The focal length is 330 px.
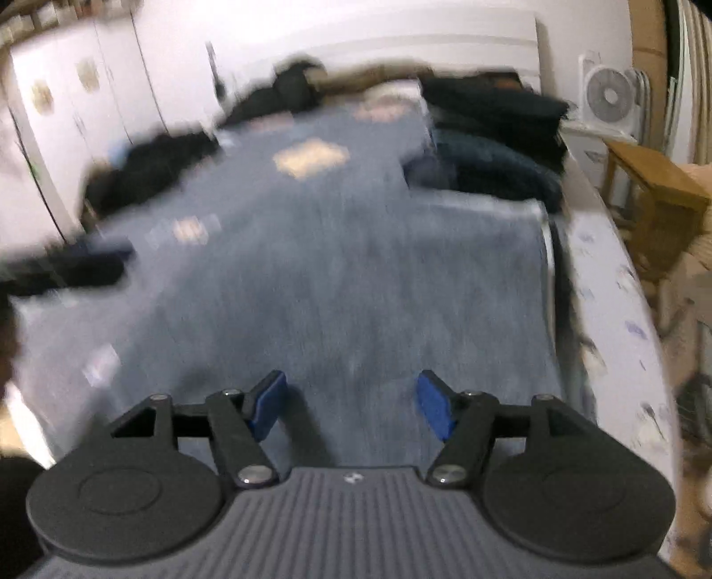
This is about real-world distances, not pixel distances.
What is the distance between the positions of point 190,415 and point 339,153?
0.834 m

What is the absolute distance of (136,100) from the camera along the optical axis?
188.9 cm

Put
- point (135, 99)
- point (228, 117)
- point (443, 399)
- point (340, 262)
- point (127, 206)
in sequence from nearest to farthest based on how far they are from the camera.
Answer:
point (443, 399), point (340, 262), point (127, 206), point (228, 117), point (135, 99)

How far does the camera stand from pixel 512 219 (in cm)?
23.9

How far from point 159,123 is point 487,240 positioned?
2.993 m

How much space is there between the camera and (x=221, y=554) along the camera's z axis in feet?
0.112

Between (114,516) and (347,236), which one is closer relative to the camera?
(114,516)

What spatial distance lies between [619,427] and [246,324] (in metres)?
0.356

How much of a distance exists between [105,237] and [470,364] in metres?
0.993

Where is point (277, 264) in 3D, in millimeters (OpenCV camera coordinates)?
(-48, -22, 209)

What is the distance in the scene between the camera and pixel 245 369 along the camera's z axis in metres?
0.162

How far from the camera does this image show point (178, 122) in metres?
2.159

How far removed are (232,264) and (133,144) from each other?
1.065m

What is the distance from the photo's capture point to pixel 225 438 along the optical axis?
6.7 centimetres

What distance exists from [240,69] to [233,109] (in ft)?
1.661

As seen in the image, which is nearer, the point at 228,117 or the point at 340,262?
the point at 340,262

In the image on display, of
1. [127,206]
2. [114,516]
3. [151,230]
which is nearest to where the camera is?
[114,516]

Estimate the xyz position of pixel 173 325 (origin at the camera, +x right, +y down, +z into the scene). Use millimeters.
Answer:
(-115, 18, 191)

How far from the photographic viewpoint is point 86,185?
81.0 centimetres

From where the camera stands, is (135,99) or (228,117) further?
(135,99)

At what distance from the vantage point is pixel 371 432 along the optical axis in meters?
0.135

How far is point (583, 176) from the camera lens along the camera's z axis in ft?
2.066

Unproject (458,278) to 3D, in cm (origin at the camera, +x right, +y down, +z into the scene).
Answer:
(6.7, -1.2, 20.1)
